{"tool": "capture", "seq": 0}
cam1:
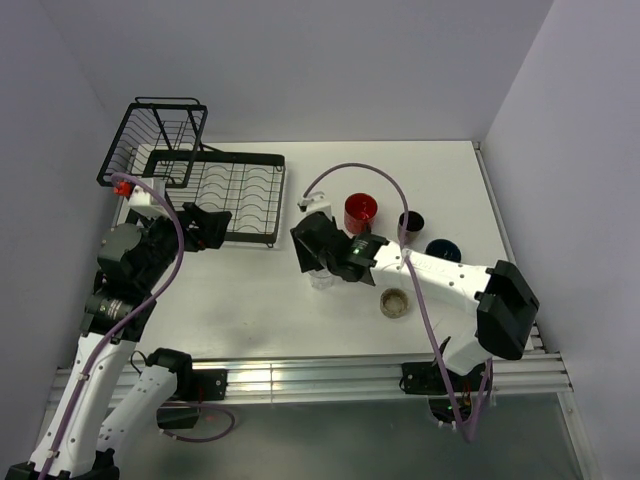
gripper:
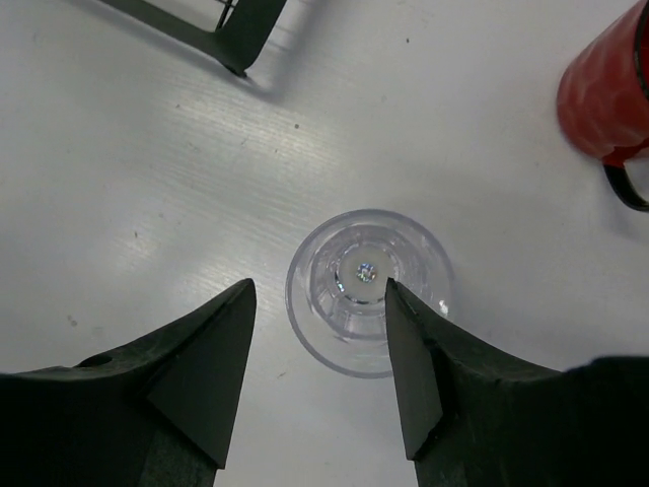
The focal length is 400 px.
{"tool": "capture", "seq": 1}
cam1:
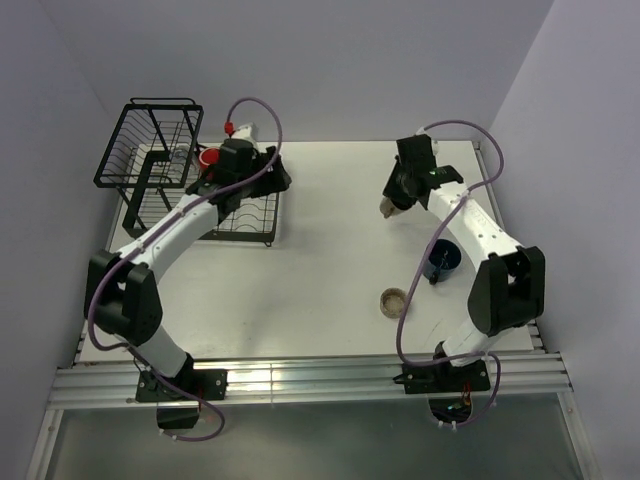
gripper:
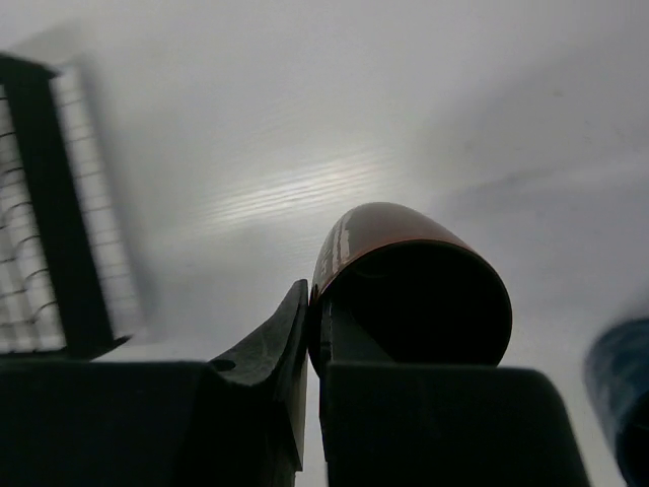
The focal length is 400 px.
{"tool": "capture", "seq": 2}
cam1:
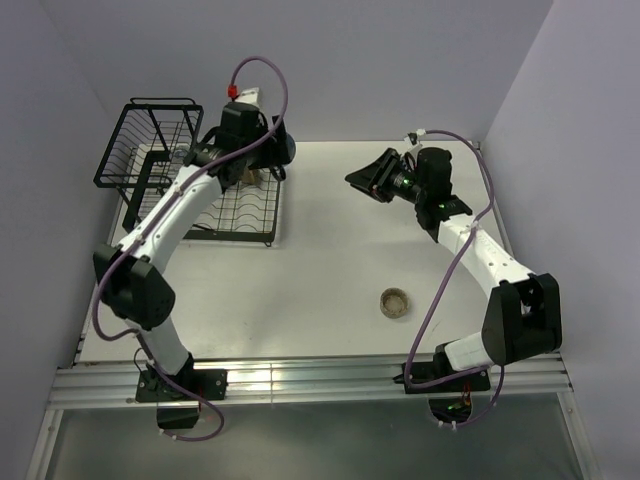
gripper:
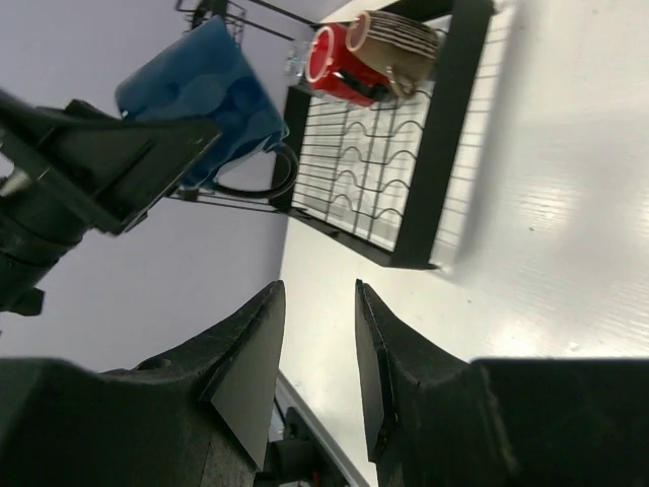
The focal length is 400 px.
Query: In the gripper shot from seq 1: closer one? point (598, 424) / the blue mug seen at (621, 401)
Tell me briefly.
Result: The blue mug seen at (621, 401) sits closer.
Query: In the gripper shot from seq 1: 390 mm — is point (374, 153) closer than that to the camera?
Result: Yes.
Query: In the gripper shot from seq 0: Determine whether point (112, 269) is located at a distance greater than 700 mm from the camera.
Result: No.
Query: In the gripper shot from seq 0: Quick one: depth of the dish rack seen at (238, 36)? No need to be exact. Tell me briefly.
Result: Approximately 224 mm.
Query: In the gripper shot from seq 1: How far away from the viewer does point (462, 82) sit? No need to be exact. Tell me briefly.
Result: The camera is 267 mm from point (462, 82).
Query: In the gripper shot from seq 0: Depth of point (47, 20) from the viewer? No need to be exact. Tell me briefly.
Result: 288 mm or so.
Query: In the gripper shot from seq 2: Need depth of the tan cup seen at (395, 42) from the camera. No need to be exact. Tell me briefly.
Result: Somewhere near 416 mm.
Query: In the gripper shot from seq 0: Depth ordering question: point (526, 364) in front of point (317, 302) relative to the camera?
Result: Yes.
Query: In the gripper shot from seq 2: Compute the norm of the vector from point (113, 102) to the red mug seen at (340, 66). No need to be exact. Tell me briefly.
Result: I'd say 441 mm.
